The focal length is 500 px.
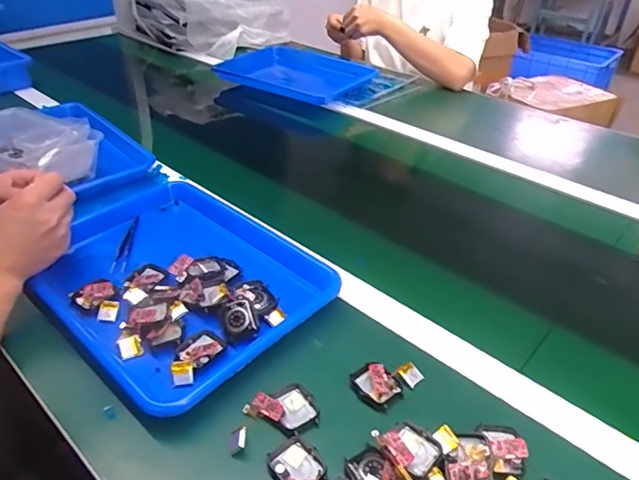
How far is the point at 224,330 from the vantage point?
0.52 meters

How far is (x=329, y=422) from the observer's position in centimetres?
44.3

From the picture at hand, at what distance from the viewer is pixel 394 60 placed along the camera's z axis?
1313 millimetres

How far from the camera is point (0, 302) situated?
49.4 centimetres

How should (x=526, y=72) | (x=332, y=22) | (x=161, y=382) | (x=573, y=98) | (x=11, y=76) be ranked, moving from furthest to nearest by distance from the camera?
1. (x=526, y=72)
2. (x=573, y=98)
3. (x=332, y=22)
4. (x=11, y=76)
5. (x=161, y=382)

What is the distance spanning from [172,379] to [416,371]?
23.2 cm

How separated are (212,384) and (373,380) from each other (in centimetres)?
15.0

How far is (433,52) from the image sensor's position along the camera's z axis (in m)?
1.12

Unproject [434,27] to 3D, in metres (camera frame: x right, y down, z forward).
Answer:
(0.278, -0.515, 1.204)

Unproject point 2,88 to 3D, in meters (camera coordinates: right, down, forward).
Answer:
(-0.668, -0.318, 1.044)

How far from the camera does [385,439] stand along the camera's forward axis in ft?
1.33

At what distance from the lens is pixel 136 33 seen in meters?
1.40

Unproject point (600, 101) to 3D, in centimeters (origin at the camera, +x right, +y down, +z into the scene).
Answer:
(124.5, -61.6, 220.0)

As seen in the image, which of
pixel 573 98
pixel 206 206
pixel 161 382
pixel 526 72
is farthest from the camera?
pixel 526 72

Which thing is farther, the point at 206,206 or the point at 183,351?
the point at 206,206

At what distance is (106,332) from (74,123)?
1.260 feet

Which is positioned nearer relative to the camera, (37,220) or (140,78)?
(37,220)

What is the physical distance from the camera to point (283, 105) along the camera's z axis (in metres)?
1.19

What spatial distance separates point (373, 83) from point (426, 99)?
13.7 centimetres

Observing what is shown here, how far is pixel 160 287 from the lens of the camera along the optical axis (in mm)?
549

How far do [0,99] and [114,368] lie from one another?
89.8cm

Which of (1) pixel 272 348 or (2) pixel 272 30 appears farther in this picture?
(2) pixel 272 30

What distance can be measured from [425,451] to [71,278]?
43.8 cm
